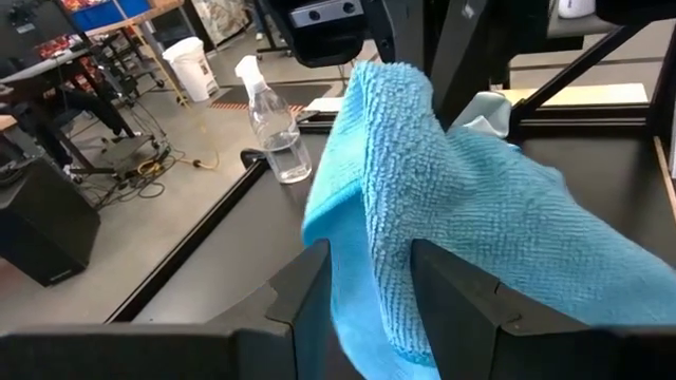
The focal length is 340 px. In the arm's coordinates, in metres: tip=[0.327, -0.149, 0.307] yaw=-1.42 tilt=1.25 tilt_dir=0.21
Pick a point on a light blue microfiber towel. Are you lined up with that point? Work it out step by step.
Light blue microfiber towel: pixel (416, 183)
Where the gripper would land if lowered straight down: (372, 253)
Gap right in the picture ≈ 0.017 m
Gap up in the picture ≈ 0.011 m
Picture right, in the arm's axes = (cos(yaw), sin(yaw)) = (cos(-1.42), sin(-1.42)) = (0.150, -0.989)
Picture up, in the arm's axes = (-sin(yaw), cos(yaw)) = (0.989, 0.150)
Move = gap right × picture right + gap up × picture up = 0.017 × (0.150, -0.989) + 0.011 × (0.989, 0.150) = (0.013, -0.015) m
Goal = tip + move = (0.327, -0.149) + (0.013, -0.015) = (0.340, -0.164) m
Distance to move = √(0.013² + (-0.015)²) = 0.01985 m
Lined up (within 0.02 m)? 0.01985 < 0.02, so yes
